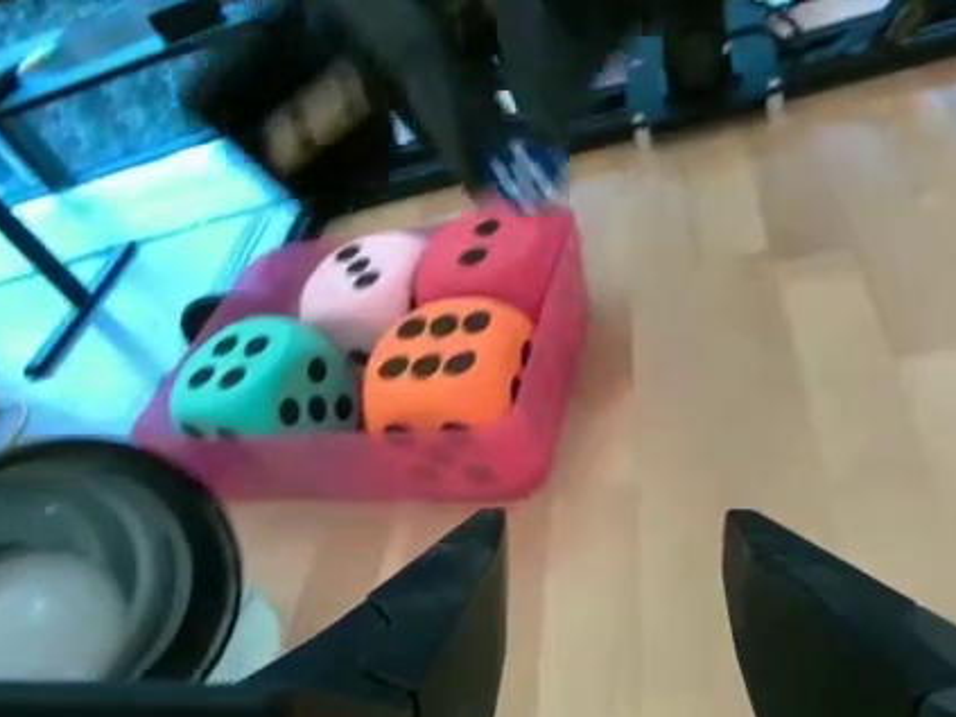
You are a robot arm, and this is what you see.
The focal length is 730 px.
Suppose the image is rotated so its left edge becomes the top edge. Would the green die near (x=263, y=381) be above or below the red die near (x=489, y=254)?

above

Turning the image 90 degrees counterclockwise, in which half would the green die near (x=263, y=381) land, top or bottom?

bottom

